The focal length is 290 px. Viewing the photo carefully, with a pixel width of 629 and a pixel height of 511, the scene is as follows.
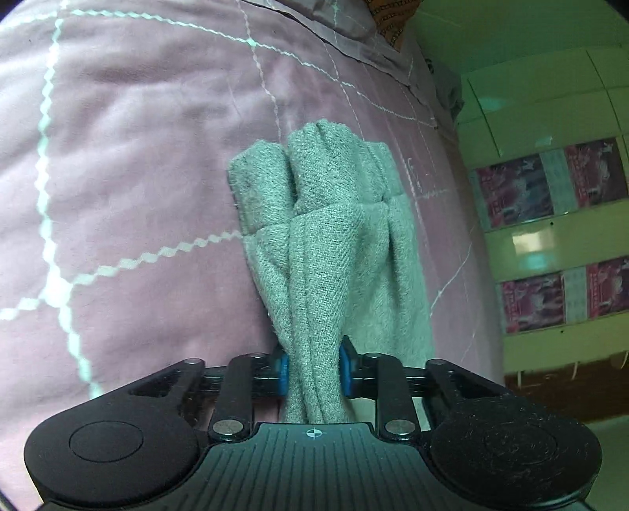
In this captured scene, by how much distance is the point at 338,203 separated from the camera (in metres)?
0.13

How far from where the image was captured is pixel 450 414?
61 millimetres

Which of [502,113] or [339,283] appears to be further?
[502,113]

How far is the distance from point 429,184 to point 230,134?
16.52 inches

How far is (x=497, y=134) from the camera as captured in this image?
1.42 metres

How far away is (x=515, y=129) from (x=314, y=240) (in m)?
1.94

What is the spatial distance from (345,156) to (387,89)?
1.381 feet

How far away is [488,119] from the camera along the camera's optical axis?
1417 millimetres

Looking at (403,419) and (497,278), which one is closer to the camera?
(403,419)

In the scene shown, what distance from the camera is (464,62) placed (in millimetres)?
1165

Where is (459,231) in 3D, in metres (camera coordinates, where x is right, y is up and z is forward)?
(0.315, 0.087, 0.582)

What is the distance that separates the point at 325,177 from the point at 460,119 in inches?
75.05

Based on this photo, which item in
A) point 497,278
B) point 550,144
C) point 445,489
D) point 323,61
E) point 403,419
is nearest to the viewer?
point 445,489

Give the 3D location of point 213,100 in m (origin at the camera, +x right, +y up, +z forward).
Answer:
(-0.051, 0.086, 0.123)

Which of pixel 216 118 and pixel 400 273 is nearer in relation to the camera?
pixel 216 118

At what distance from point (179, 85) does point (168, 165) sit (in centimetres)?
4.6

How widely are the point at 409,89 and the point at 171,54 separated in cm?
61.9

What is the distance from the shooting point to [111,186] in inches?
3.23

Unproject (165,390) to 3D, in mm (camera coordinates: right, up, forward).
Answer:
(-47, -37, 78)

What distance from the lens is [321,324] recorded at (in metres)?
0.12

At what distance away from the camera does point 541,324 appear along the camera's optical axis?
1.57 metres

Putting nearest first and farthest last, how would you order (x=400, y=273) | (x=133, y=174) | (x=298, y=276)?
(x=133, y=174) → (x=298, y=276) → (x=400, y=273)

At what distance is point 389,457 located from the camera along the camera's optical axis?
0.05 meters
